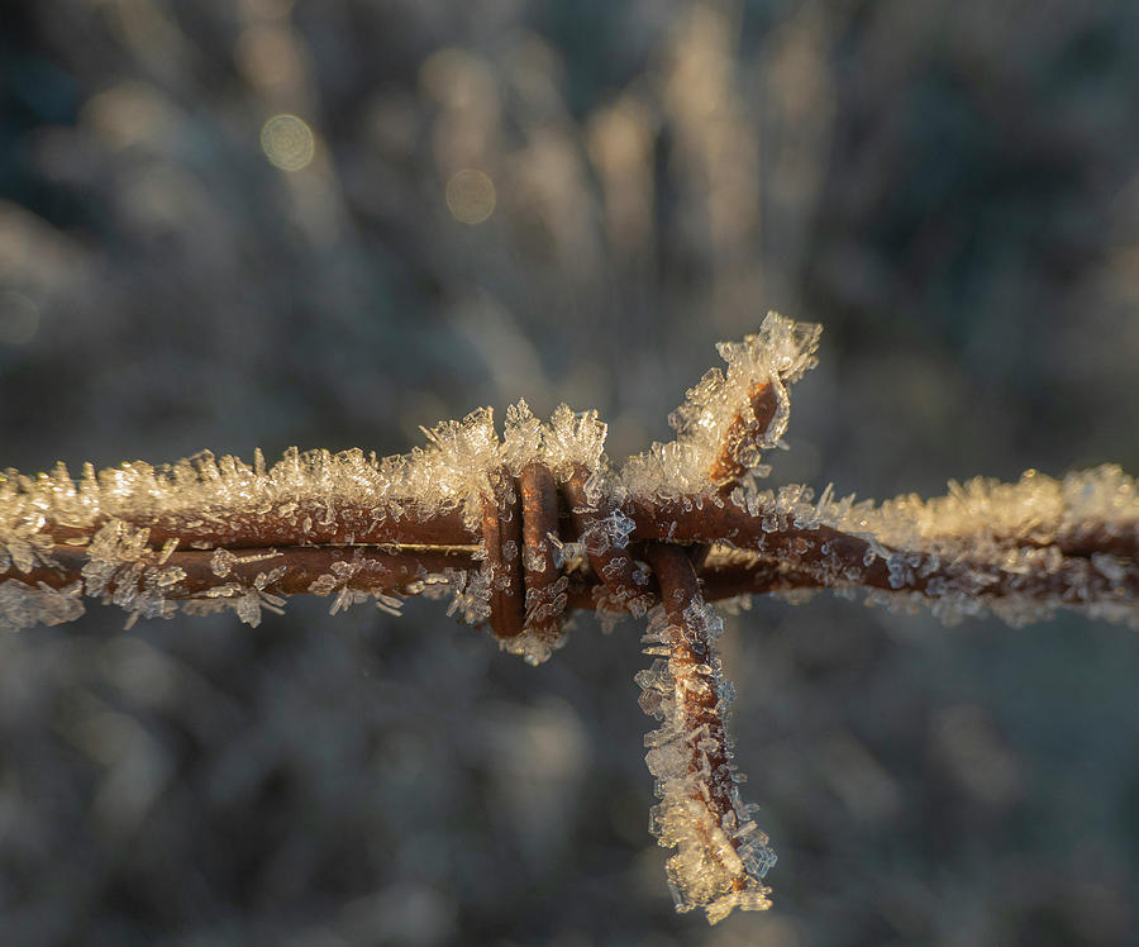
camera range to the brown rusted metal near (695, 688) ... 0.049m
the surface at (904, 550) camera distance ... 0.057m
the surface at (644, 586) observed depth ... 0.055m
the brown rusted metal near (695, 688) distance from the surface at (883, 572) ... 0.016m
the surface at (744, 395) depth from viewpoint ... 0.051m
